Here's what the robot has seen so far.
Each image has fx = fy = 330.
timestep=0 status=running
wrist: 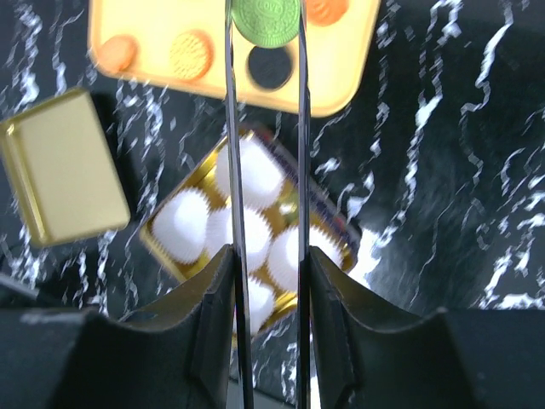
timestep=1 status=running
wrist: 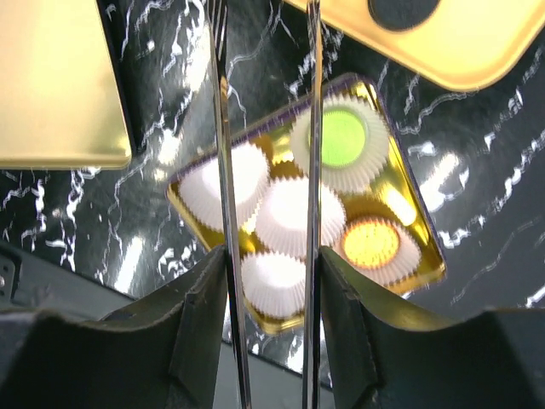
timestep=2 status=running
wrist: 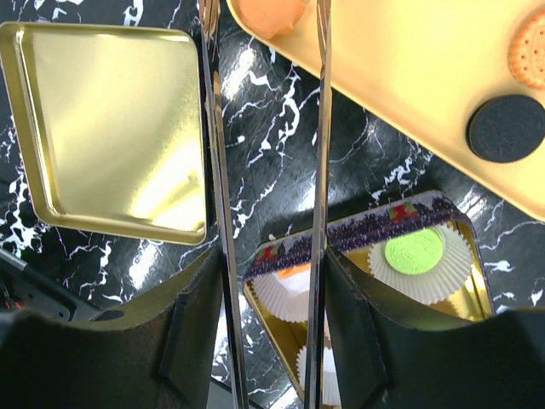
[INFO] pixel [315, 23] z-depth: 227mm
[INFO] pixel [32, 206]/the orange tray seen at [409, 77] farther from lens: pixel [32, 206]
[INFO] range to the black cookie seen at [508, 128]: 219mm
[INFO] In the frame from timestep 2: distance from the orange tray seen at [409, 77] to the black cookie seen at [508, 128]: 74mm
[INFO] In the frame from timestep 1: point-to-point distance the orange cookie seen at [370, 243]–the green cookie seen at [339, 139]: 96mm
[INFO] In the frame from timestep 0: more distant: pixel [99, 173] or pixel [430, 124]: pixel [99, 173]
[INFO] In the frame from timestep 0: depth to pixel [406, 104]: 306mm
